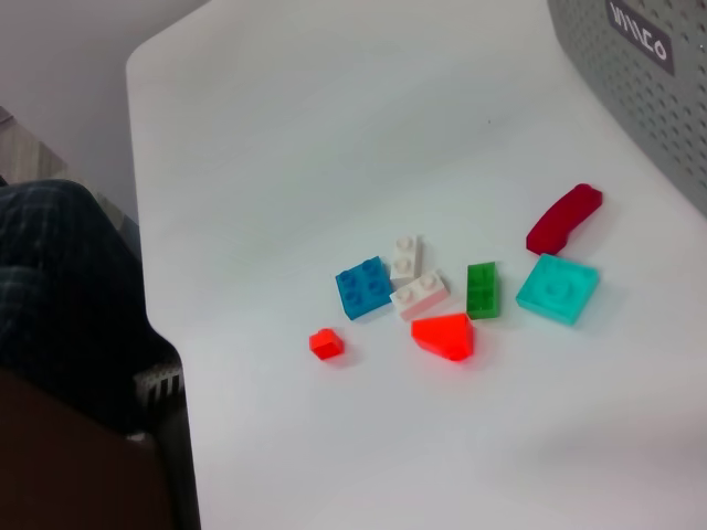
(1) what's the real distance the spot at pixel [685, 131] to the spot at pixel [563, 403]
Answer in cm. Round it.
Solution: 14
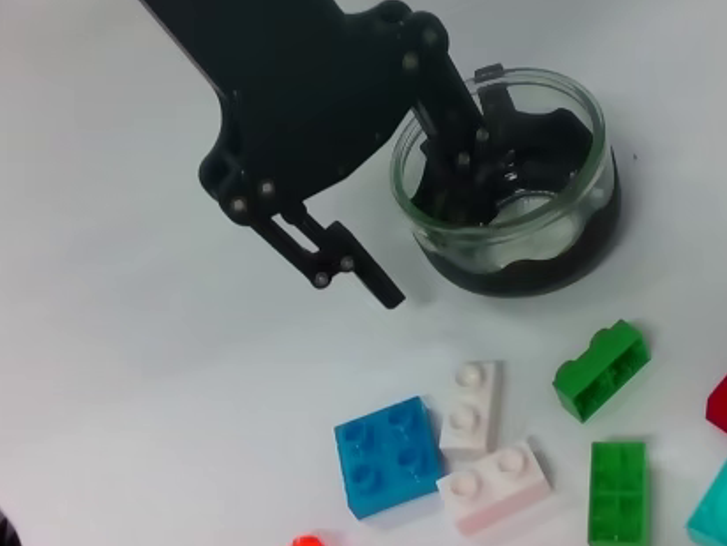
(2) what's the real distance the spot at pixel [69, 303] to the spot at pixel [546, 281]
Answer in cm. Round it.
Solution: 21
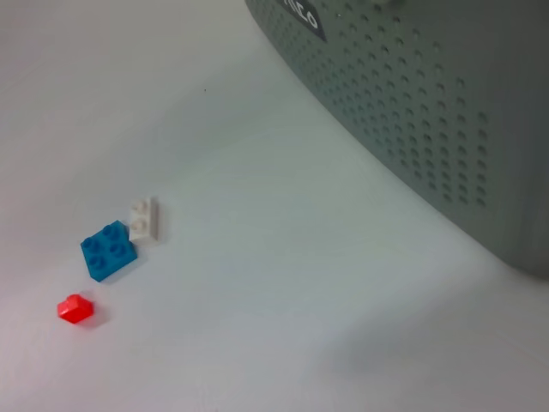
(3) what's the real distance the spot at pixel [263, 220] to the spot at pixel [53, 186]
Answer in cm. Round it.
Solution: 19
